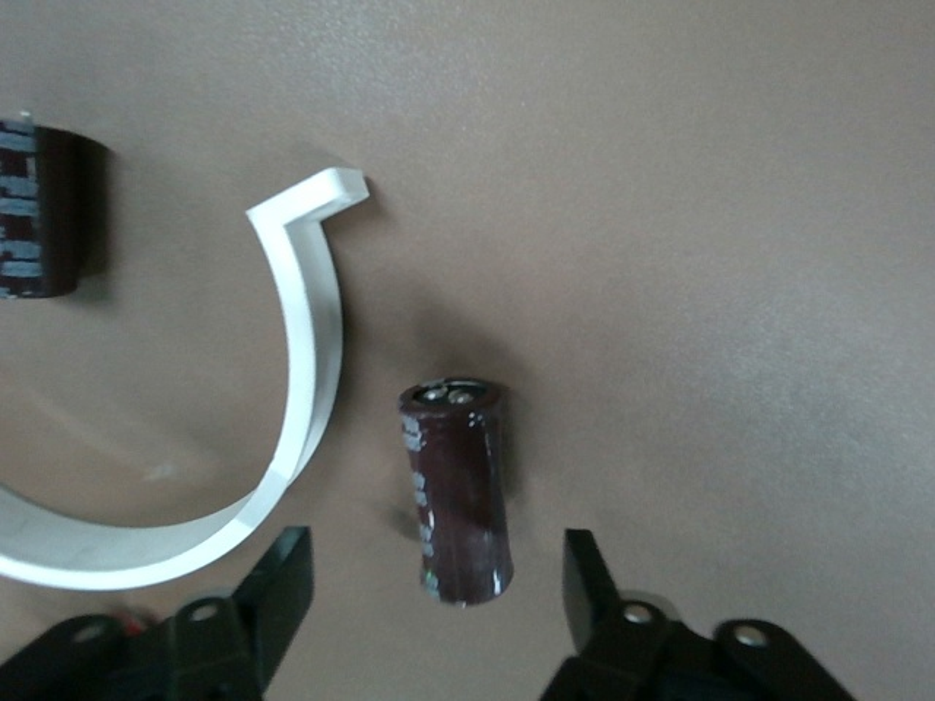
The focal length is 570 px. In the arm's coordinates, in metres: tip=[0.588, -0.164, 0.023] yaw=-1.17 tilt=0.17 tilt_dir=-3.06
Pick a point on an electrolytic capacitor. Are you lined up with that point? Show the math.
Electrolytic capacitor: at (458, 491)
Where the gripper would land: (436, 570)
Gap right in the image ≈ 0.008 m
Gap up in the image ≈ 0.028 m
Image right, in the arm's axes = (cos(yaw), sin(yaw)) = (cos(-1.17), sin(-1.17)) = (0.390, -0.921)
Image up, in the arm's axes = (-sin(yaw), cos(yaw)) = (0.921, 0.390)
Move = gap right * image right + gap up * image up = 0.008 * (0.390, -0.921) + 0.028 * (0.921, 0.390) = (0.029, 0.004) m
New position = tip + move = (0.588, -0.164) + (0.029, 0.004) = (0.617, -0.160) m
Length of the move = sqrt(0.029^2 + 0.004^2) = 0.029 m
Lined up (within 0.02 m)? 0.029 >= 0.02, so no
